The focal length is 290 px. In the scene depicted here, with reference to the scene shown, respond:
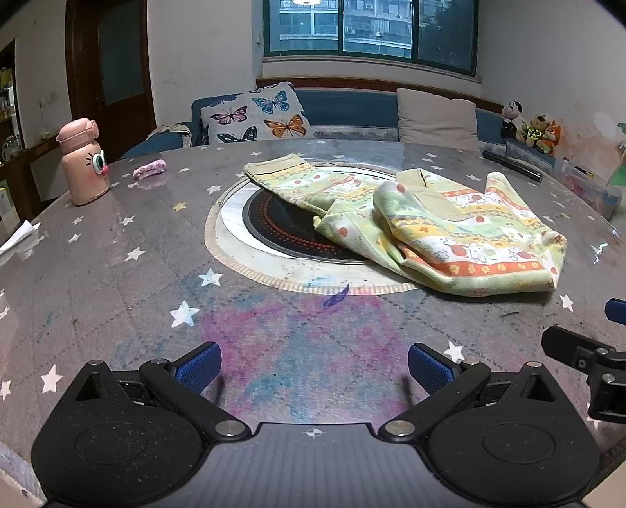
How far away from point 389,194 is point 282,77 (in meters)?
2.27

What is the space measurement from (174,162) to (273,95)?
4.318ft

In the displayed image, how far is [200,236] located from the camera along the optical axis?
28.3 cm

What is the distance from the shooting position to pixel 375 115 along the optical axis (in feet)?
5.56

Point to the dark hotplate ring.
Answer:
(282,226)

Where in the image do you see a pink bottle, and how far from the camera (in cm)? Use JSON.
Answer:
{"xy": [84, 163], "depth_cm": 34.4}

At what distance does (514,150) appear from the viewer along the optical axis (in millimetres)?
1602

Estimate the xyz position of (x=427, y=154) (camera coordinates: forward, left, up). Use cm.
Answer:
(53.5, -23.2, 24.8)

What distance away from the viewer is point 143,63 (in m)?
1.41

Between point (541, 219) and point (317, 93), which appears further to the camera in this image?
point (317, 93)

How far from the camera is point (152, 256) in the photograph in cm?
25.6

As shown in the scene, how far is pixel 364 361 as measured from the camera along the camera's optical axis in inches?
6.78

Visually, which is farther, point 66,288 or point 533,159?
point 533,159

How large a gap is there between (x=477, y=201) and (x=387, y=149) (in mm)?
295

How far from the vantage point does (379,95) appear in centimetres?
162.0

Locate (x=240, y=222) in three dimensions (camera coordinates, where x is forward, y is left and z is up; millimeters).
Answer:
(308, 83, 56)

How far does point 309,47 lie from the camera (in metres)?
2.04

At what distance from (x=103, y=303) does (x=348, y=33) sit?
2.87 metres

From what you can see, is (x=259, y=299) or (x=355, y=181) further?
(x=355, y=181)
